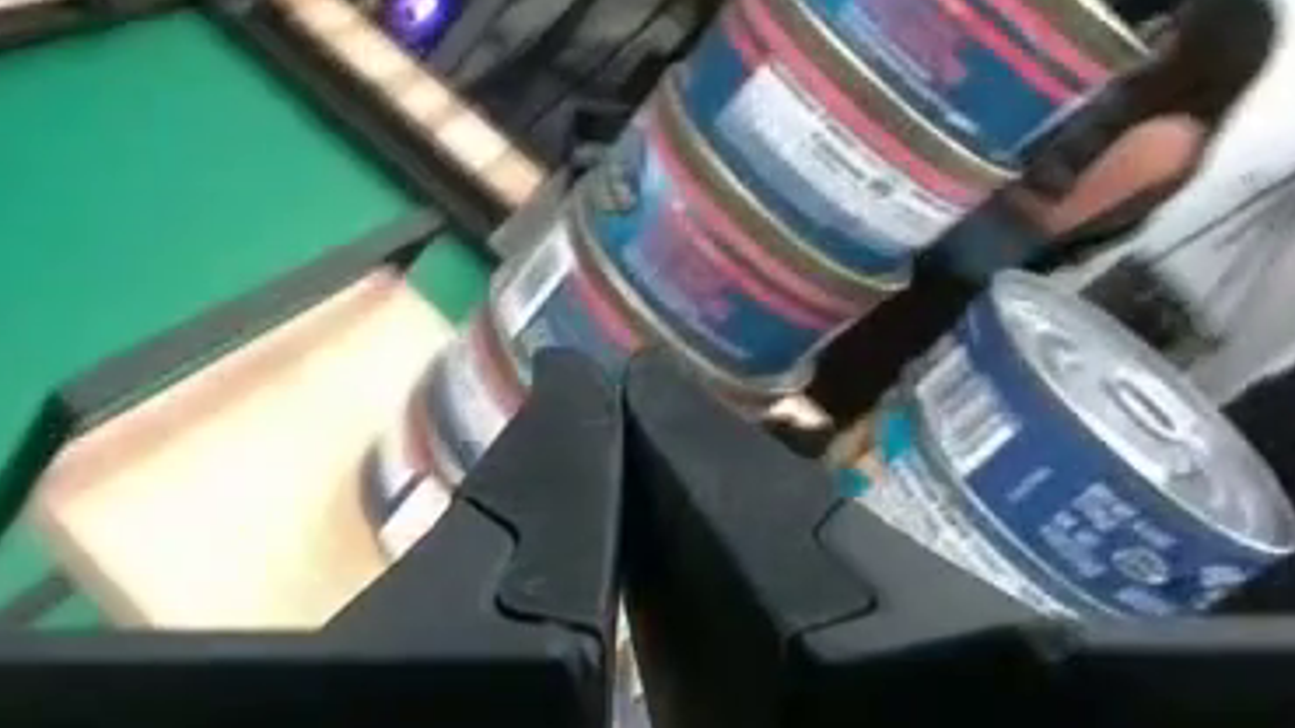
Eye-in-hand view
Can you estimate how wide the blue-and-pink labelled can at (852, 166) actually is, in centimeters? 4.0 centimeters
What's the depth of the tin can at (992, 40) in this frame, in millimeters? 251 millimeters
